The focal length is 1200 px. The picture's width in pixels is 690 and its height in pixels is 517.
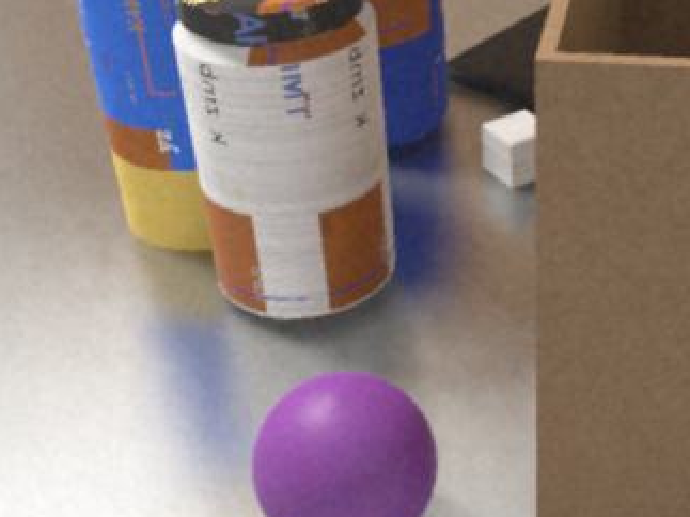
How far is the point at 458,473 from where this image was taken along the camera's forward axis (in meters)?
0.402

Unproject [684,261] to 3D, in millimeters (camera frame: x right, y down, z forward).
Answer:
(85, 1, 292)

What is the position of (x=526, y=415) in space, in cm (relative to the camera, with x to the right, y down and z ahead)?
(6.4, 5.6, 42.2)

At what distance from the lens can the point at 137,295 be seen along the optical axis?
505mm

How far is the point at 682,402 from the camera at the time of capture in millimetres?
318

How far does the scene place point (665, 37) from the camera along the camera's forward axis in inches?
22.39

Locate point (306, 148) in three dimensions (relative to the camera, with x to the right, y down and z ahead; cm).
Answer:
(-1.4, -3.9, 43.0)

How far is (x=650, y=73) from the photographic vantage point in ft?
0.873

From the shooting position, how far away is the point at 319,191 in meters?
0.441

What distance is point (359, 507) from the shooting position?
0.344m

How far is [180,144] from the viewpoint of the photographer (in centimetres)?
49.8

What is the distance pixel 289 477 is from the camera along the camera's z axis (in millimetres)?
348
